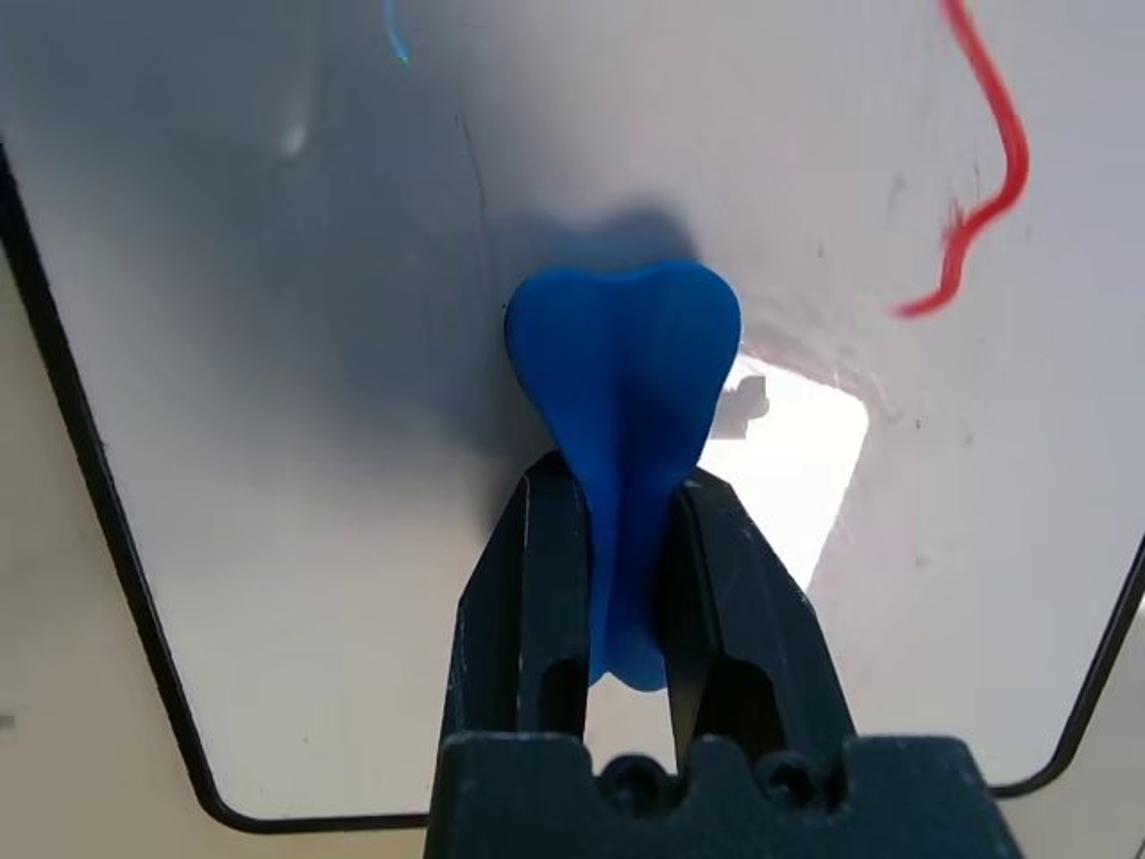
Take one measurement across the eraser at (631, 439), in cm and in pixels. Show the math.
Real size ≈ 6.9 cm
Endpoints: (620, 272), (648, 689)
Size in the image = √((648 − 620)² + (689 − 272)²) = 418 px
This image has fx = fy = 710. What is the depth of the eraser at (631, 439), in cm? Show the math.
Distance from the camera = focal length × real size ÷ size in the image = 710 × 6.9 ÷ 418 = 11.7 cm
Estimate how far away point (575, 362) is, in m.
0.106
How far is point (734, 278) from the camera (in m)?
0.119
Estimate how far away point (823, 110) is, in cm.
10.8
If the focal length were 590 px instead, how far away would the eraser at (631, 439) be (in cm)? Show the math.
Distance from the camera = focal length × real size ÷ size in the image = 590 × 6.9 ÷ 418 = 9.7 cm
